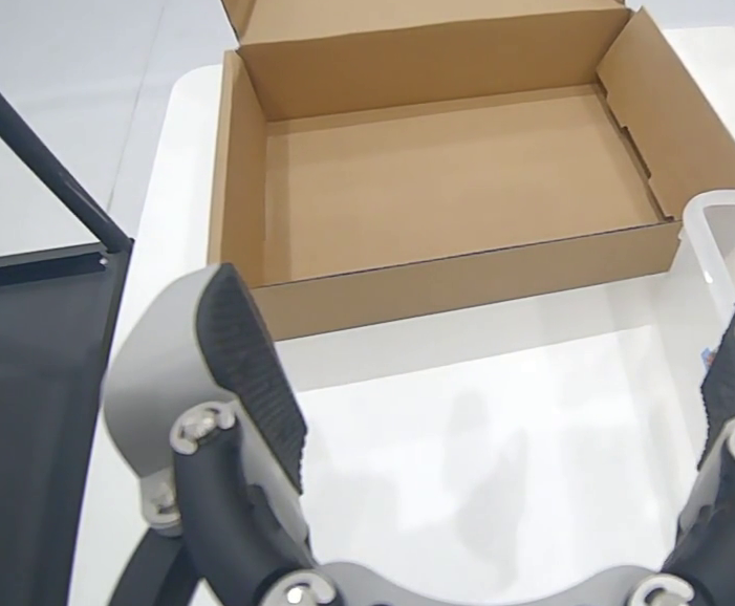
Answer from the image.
Which is the far one, point (69, 324) or point (282, 103)? Point (69, 324)
Estimate how far from the lens point (342, 541) is. Approx. 271 mm
How far into the scene is point (644, 211), counting from the camera? Approx. 348 mm
Looking at this photo, what's the depth of point (512, 209)? Approx. 361 mm
distance point (512, 209) and point (644, 211) Approx. 101 mm
Please tell me the depth of point (204, 37) as seen from the camera. Approx. 1606 mm
Taking depth into account, what's the distance between point (204, 37) and point (351, 268)? Approx. 1571 mm
How far does point (351, 268) lie from the point of view of this shot? Approx. 351 mm
